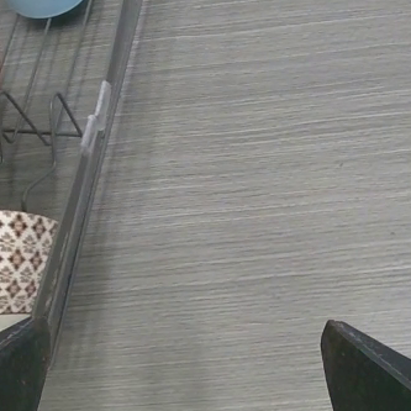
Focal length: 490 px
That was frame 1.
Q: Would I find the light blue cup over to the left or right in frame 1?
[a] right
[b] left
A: b
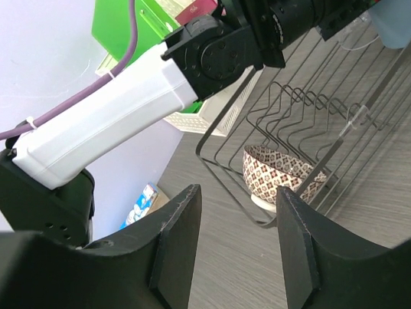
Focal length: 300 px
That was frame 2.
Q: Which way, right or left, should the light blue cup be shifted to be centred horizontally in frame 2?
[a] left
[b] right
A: a
